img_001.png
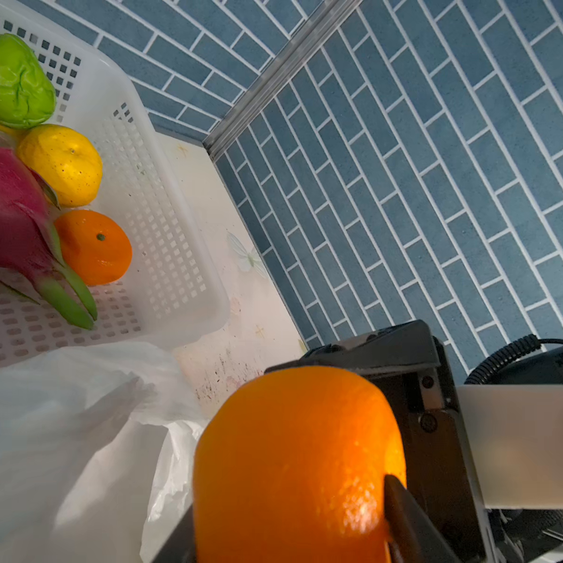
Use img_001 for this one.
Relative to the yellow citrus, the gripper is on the right.
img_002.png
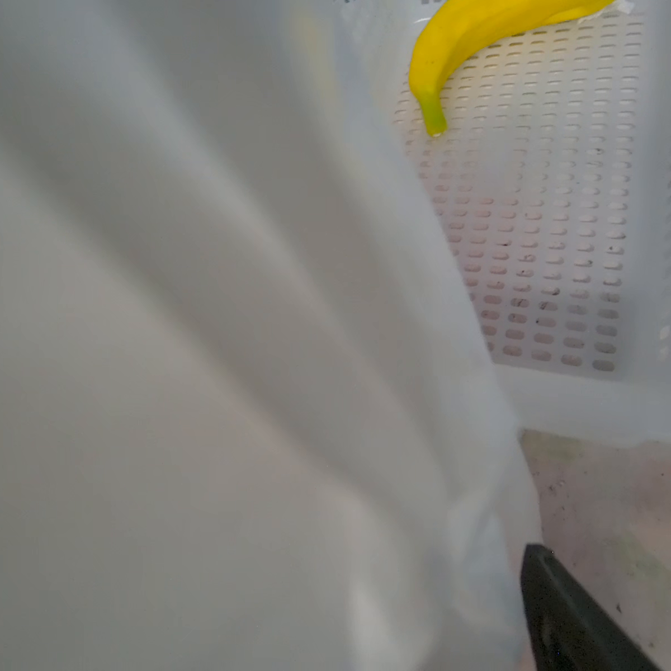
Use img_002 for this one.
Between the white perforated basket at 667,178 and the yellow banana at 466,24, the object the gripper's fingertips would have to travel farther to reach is the yellow banana.
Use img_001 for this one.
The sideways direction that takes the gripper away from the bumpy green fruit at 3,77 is right.
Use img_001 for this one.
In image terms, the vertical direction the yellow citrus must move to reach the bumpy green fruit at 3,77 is up.
